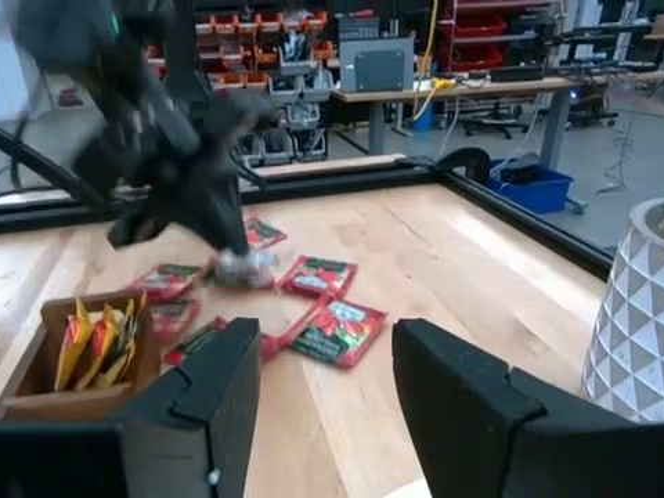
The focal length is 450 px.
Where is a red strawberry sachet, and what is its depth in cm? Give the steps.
Location: (334, 332)
Edge pixels: (300, 318), (371, 343)
Apparent span = sqrt((371 - 300)^2 + (343 - 318)^2) = 75 px
Physical span ≈ 6.3 cm
Distance = focal length * physical span / apparent span = 450 * 6.3 / 75 = 37.8 cm
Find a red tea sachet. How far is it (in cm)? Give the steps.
Location: (318, 277)
Edge pixels: (287, 273), (351, 283)
Apparent span = sqrt((351 - 287)^2 + (283 - 273)^2) = 65 px
Physical span ≈ 6.6 cm
Distance = focal length * physical span / apparent span = 450 * 6.6 / 65 = 45.7 cm
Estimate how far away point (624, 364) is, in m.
0.238
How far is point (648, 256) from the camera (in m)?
0.220
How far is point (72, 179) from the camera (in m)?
0.603
